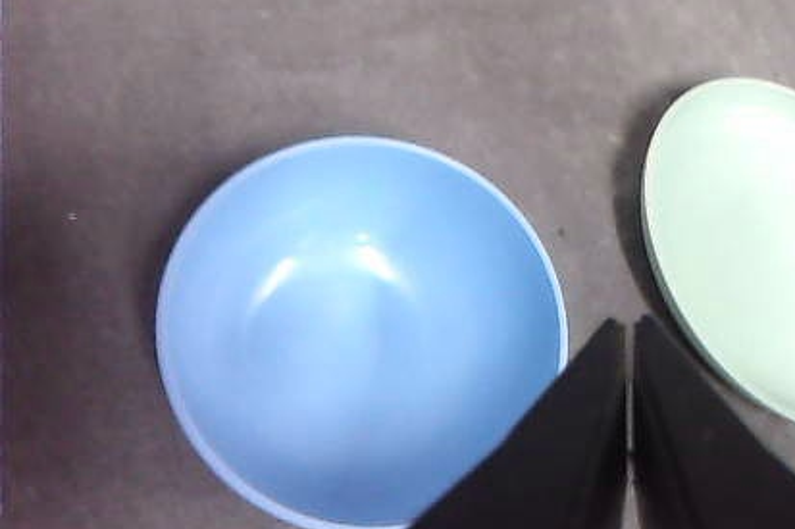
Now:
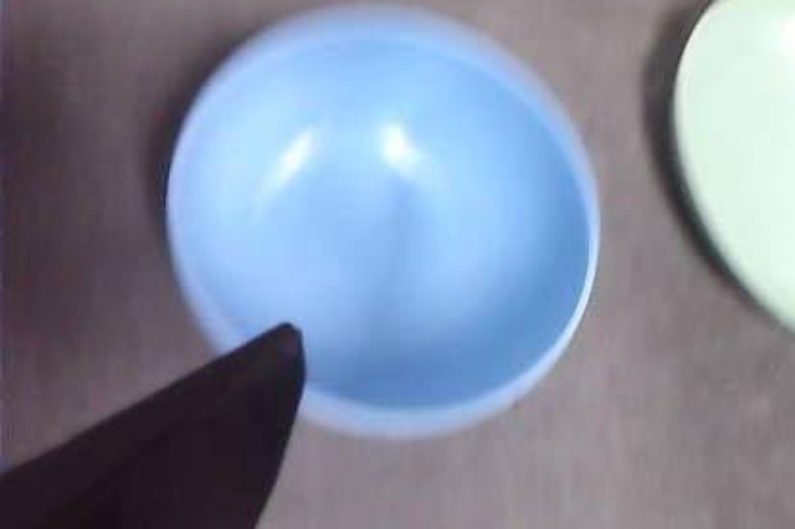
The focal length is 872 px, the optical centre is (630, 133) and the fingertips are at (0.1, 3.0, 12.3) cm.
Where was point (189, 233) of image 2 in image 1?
[175, 360]
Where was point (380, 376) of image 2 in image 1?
[359, 490]
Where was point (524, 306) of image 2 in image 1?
[499, 411]
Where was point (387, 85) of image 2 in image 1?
[365, 201]
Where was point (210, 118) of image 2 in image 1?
[195, 245]
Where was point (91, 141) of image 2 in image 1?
[88, 277]
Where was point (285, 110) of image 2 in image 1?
[268, 233]
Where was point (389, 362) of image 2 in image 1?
[368, 476]
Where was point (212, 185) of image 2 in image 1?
[198, 311]
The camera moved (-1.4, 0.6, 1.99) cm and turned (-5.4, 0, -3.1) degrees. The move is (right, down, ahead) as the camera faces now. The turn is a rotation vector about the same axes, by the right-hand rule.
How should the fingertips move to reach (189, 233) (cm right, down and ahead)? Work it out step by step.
Match in image 1: (175, 360)
Lens distortion: small, but the parallax is too slight for a reliable depth
Estimated depth ~ 25.5 cm
Right of the camera = (x - centre x) * depth / focal length = (189 - 630) * 25.5 / 872 = -12.9 cm
Down from the camera = (y - centre y) * depth / focal length = (233 - 133) * 25.5 / 872 = 2.9 cm
Offset = (right, down, depth) - fingertips = (-12.9, 2.9, 25.5) - (0.1, 3.0, 12.3) = (-13.0, -0.1, 13.2) cm
Is that point where the fingertips would close? no
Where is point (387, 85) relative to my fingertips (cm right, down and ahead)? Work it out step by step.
Match in image 1: (365, 201)
Lens distortion: small
With the camera's turn undone = (365, 201) rotated by (5.4, 0, 3.1) degrees = (365, 104)
Shift in x = 365 - 387 = -22 px
Pixels from centre = 365 - 630 = -265 px
Depth = (focal length * move right - pixels from centre * move ahead) / shift = (872 * (-1.4) - (-265) * 1.99) / (-22) = (-1220.8 - (-527.35)) / (-22) = -693.45 / (-22) = 31.5 cm
Right of the camera = (x - centre x) * depth / focal length = (387 - 630) * 31.5 / 872 = -8.8 cm
Down from the camera = (y - centre y) * depth / focal length = (85 - 133) * 31.5 / 872 = -1.7 cm
Offset = (right, down, depth) - fingertips = (-8.8, -1.7, 31.5) - (0.1, 3.0, 12.3) = (-8.9, -4.7, 19.2) cm
Is that point where the fingertips would close? no
